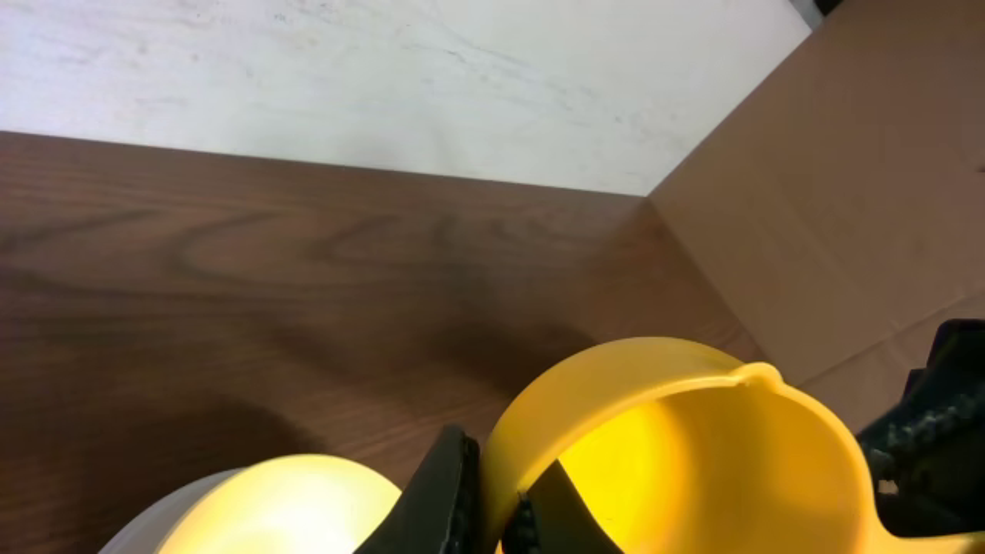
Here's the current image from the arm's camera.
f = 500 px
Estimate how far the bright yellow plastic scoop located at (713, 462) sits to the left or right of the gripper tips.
Close to 4.5 cm right.

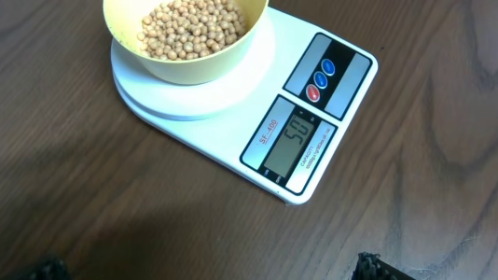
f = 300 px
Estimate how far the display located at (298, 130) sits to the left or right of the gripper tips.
Close to 7.0 cm right.

